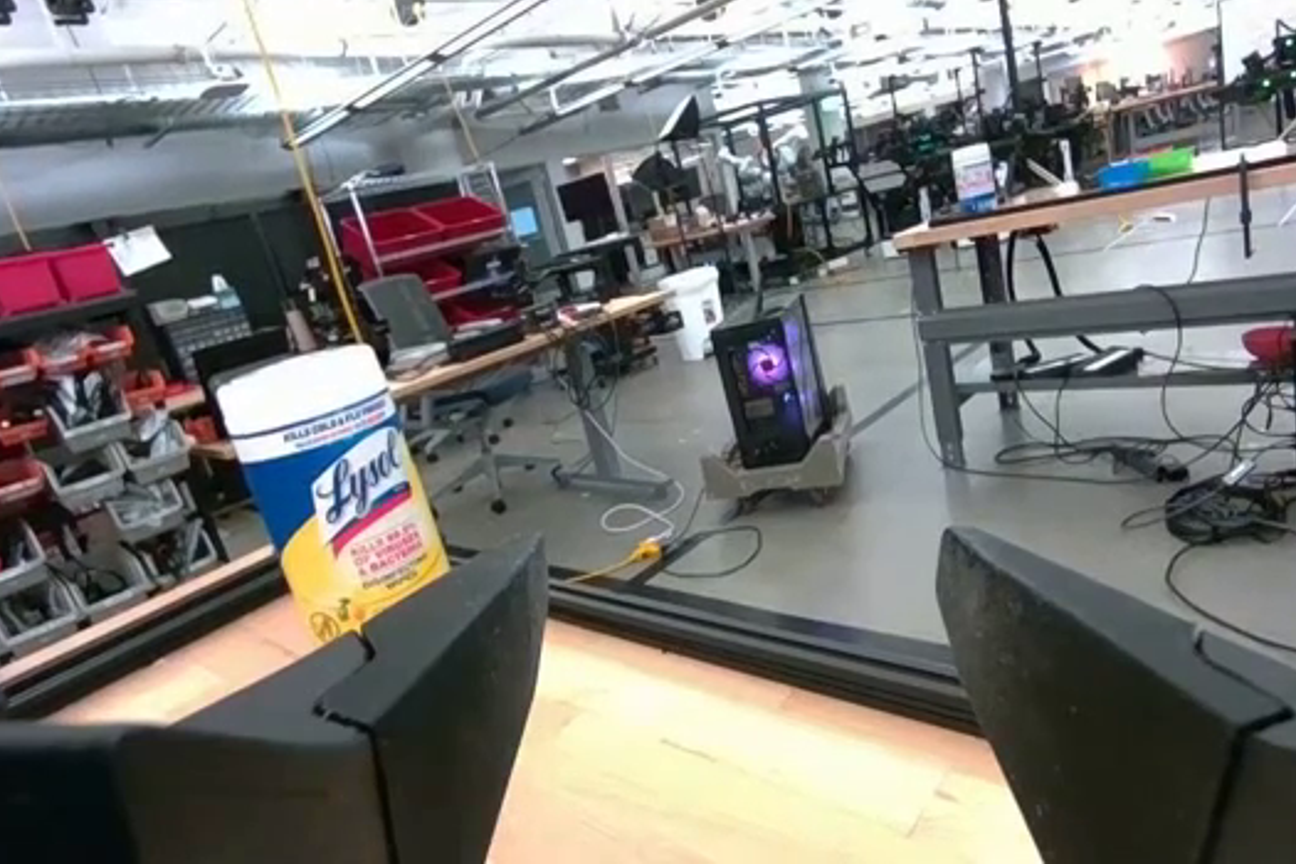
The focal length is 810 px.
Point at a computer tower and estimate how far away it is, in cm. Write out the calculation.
Pixel: (766, 349)
Opposite edges: (757, 316), (792, 463)
Apparent size = √((792 − 757)² + (463 − 316)²) = 151 px
Actual size ≈ 48.6 cm
Depth = focal length × actual size ÷ apparent size = 810 × 48.6 ÷ 151 = 260.7 cm
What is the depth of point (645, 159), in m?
4.68
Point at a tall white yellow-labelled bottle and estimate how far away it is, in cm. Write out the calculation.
Pixel: (309, 415)
Opposite edges: (262, 516), (410, 459)
Apparent size = √((410 − 262)² + (516 − 459)²) = 159 px
Actual size ≈ 9.9 cm
Depth = focal length × actual size ÷ apparent size = 810 × 9.9 ÷ 159 = 50.4 cm
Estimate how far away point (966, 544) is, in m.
0.10
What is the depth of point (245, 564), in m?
0.79
